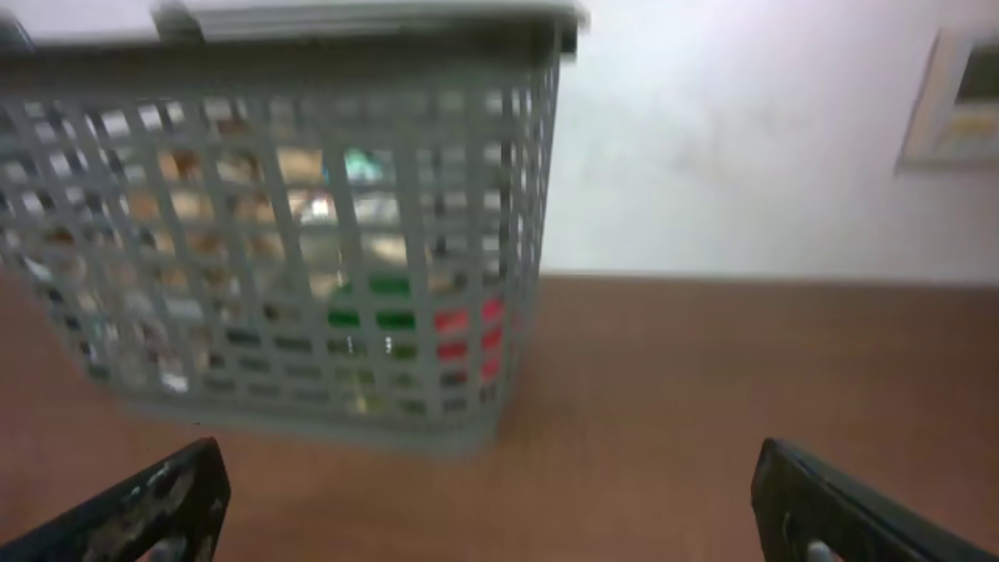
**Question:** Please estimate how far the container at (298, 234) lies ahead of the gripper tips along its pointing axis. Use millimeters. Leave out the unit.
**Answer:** 186

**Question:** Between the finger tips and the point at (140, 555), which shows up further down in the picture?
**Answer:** the point at (140, 555)

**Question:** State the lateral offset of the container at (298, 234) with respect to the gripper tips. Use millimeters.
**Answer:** 107 to the left

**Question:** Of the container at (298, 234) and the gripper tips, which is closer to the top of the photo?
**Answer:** the container at (298, 234)

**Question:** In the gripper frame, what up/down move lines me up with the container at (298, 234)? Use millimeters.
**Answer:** 20 down

